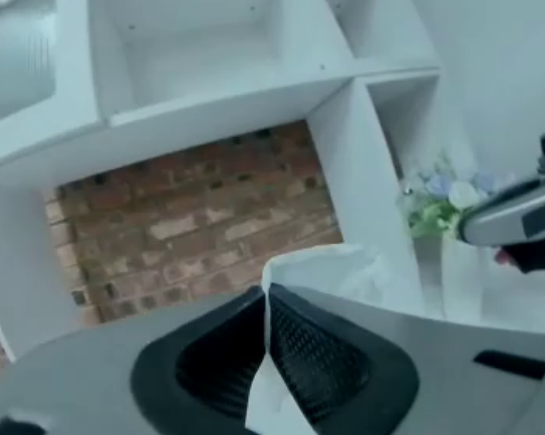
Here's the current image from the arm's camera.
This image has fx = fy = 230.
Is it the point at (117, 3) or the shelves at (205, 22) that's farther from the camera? Looking at the point at (117, 3) and the shelves at (205, 22), the one further back is the shelves at (205, 22).
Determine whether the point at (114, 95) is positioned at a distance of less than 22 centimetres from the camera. no
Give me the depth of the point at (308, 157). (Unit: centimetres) The distance from the camera to the point at (308, 157) is 63.9 centimetres.
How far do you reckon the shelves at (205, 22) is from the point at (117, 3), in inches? The estimated distance from the point at (117, 3) to the shelves at (205, 22) is 8.9 inches.
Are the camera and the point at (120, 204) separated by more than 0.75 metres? no
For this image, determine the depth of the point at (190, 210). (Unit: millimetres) The camera is separated from the point at (190, 210) by 563 millimetres.
